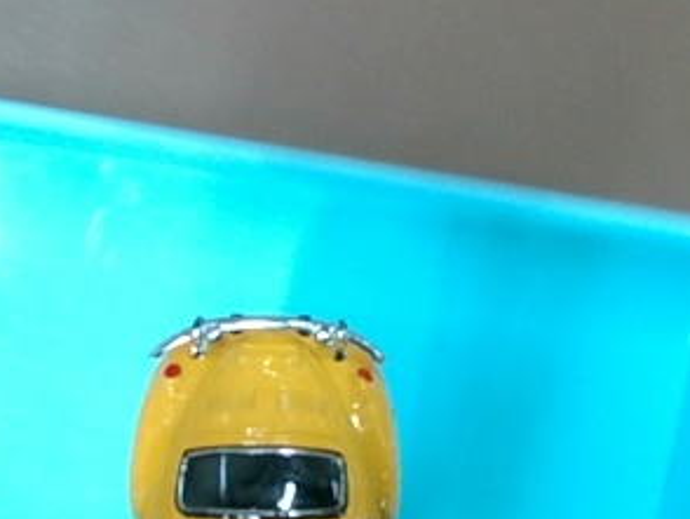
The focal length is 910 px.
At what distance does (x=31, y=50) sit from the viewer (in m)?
0.285

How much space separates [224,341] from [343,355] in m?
0.021

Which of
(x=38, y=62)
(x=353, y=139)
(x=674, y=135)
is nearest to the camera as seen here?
(x=38, y=62)

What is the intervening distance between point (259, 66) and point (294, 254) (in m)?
0.063

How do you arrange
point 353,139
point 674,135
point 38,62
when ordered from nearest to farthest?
point 38,62
point 353,139
point 674,135

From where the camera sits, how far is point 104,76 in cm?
28.9

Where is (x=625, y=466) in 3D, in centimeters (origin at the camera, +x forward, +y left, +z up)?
(33.7, -10.3, -7.6)

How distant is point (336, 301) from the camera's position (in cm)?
31.0

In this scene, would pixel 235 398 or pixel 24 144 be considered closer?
pixel 235 398

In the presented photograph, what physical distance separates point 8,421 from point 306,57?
6.12 inches

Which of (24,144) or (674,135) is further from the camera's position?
(674,135)

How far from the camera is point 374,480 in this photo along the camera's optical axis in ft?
0.500

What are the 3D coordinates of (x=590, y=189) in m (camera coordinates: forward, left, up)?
(0.323, -0.086, 0.025)

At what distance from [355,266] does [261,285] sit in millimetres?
32

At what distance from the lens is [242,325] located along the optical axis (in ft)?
0.527

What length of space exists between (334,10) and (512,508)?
186 millimetres

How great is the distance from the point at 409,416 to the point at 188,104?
131 millimetres

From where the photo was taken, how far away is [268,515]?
136 millimetres

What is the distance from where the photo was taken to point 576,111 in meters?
0.319

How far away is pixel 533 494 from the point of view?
1.088 feet

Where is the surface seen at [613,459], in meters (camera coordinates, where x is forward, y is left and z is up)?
(0.336, -0.098, -0.073)

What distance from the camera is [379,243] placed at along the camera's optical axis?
30.9cm

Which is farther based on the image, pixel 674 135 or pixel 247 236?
pixel 674 135
